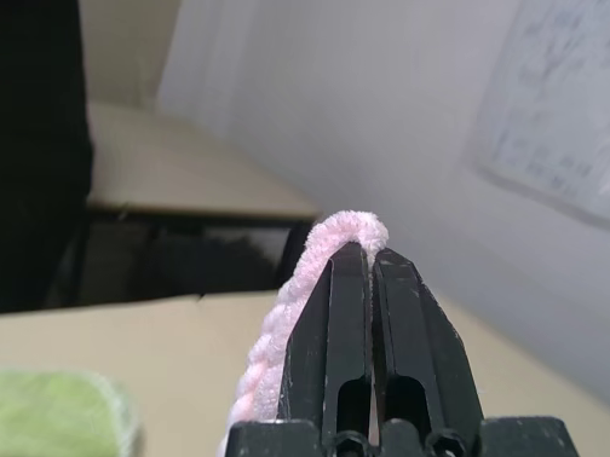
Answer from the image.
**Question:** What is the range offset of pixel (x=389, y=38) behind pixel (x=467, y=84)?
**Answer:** The front-to-back separation from pixel (x=467, y=84) back to pixel (x=389, y=38) is 0.22 m.

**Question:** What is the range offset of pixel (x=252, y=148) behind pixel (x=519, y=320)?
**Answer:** The front-to-back separation from pixel (x=519, y=320) back to pixel (x=252, y=148) is 0.92 m.

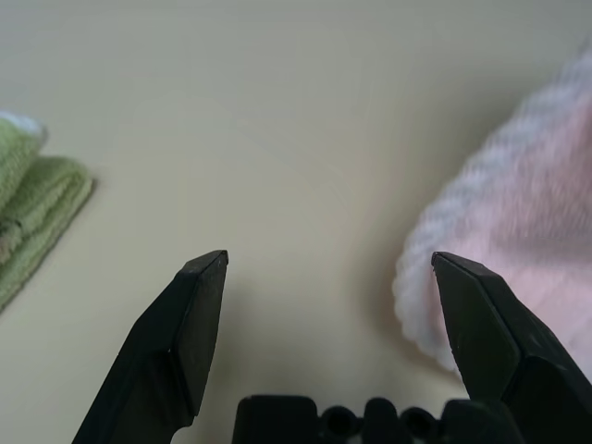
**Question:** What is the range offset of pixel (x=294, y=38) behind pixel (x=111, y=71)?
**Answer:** The front-to-back separation from pixel (x=111, y=71) back to pixel (x=294, y=38) is 0.07 m.

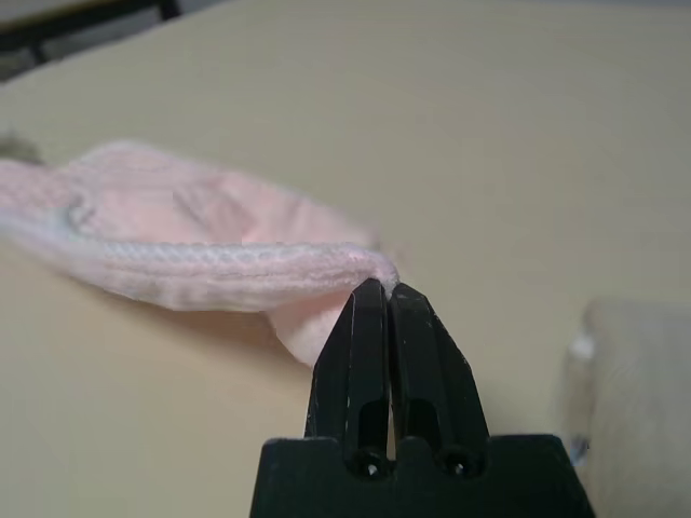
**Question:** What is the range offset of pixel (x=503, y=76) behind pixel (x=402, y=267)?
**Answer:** The front-to-back separation from pixel (x=402, y=267) back to pixel (x=503, y=76) is 0.24 m.

